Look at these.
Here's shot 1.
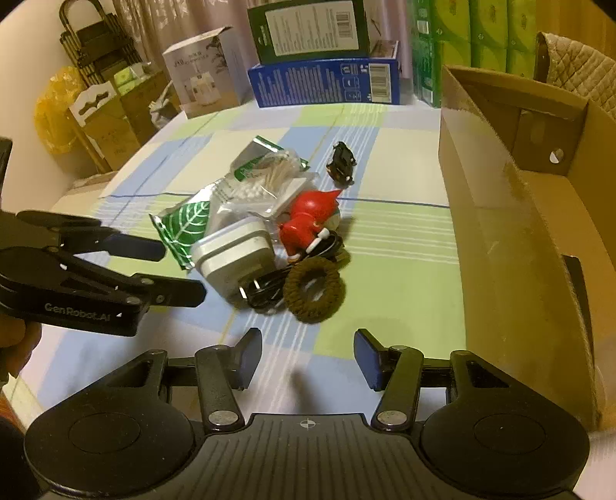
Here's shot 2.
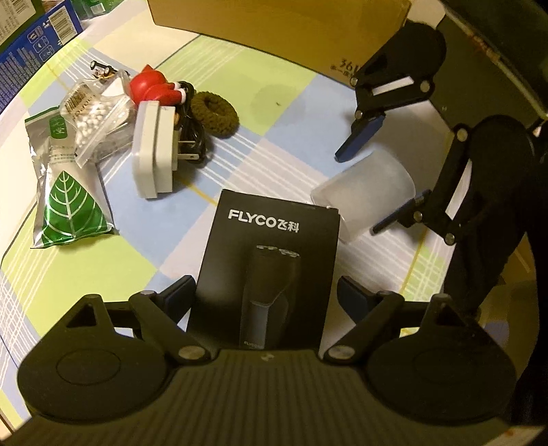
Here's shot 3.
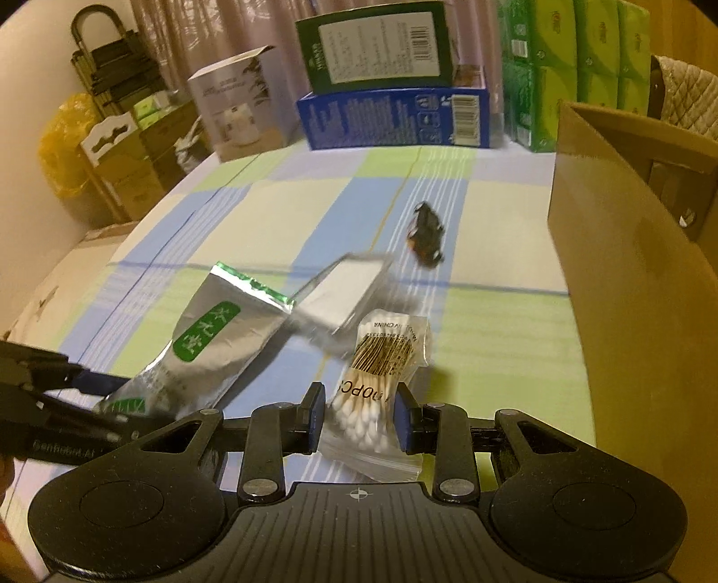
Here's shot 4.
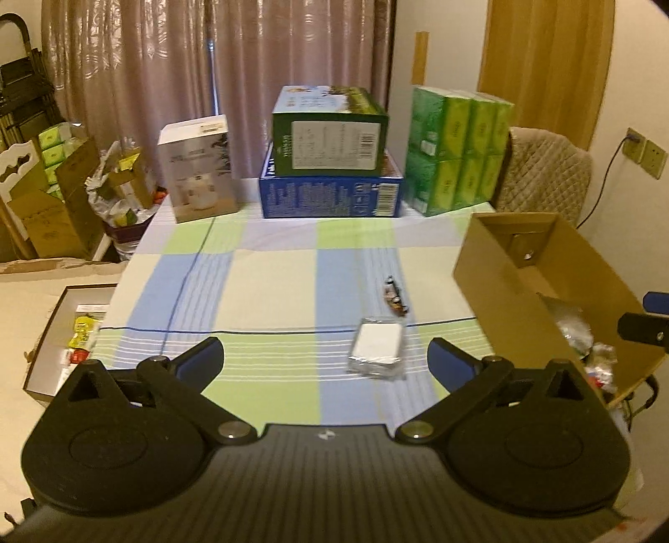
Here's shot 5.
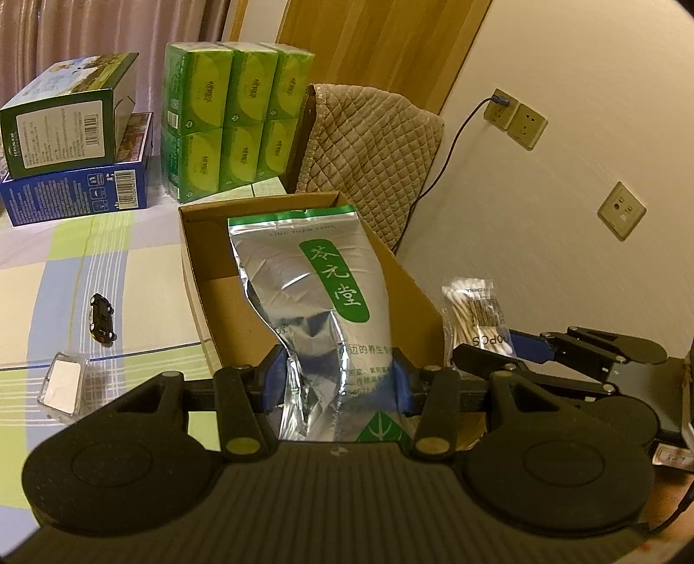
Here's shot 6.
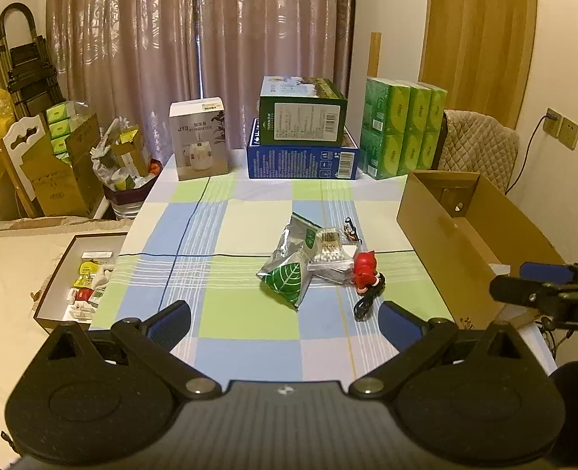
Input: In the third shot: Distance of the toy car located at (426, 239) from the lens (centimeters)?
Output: About 27.7 cm
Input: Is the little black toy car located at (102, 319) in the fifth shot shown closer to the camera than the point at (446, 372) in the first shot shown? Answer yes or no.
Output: No
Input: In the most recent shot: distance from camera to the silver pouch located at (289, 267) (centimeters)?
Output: About 45.7 cm
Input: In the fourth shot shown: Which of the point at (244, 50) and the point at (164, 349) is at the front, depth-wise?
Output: The point at (164, 349)
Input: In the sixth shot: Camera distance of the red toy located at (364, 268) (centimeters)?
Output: About 46.0 cm
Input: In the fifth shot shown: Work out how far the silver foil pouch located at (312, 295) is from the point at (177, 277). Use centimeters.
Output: About 34.4 cm
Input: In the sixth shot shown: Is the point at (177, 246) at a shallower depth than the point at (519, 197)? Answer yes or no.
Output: Yes
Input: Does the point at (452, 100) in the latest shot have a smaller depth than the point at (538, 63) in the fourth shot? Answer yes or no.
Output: No
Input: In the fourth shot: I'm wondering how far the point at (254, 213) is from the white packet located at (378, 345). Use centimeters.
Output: About 39.5 cm
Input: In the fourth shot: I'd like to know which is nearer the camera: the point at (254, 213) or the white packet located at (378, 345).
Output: The white packet located at (378, 345)
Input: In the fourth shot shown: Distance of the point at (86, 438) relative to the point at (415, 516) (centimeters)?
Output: About 6.6 cm
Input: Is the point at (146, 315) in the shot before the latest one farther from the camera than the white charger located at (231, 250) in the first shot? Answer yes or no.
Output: Yes
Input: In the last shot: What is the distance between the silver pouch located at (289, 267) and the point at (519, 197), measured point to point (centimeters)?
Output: About 102.9 cm
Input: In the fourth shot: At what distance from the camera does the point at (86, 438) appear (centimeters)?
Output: About 4.4 cm
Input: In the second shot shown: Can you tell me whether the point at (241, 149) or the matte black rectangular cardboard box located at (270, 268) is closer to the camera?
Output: The matte black rectangular cardboard box located at (270, 268)
